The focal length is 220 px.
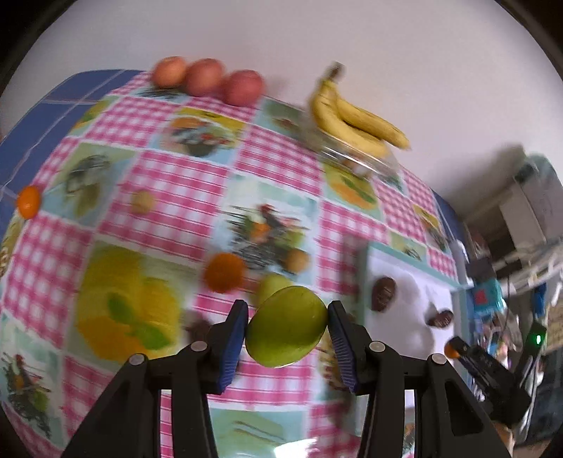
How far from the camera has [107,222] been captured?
0.537 ft

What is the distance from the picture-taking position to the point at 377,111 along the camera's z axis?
0.374 meters

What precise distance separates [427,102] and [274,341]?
1.763 feet

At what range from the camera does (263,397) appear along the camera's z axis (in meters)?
0.161

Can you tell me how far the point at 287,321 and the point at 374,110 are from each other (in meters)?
0.471

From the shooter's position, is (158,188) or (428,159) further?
(428,159)

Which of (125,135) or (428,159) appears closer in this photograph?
(125,135)

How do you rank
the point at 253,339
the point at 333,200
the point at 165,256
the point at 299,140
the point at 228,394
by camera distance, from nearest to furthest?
the point at 253,339
the point at 228,394
the point at 165,256
the point at 333,200
the point at 299,140

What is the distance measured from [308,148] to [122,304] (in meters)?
0.333

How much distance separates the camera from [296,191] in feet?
0.892

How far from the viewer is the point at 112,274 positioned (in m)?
0.150

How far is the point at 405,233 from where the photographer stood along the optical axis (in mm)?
334

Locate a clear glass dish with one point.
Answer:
(355, 158)

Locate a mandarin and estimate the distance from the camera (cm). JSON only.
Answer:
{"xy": [224, 272], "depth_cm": 17.1}

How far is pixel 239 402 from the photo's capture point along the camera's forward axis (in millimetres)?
151

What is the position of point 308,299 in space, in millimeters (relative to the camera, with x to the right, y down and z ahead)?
(12, 28, 111)

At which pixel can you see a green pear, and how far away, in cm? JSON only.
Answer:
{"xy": [287, 326], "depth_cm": 10.2}

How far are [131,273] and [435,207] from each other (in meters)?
0.635

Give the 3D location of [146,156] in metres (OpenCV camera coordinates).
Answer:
(-0.170, -0.111, 0.208)

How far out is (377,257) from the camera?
28.1 centimetres
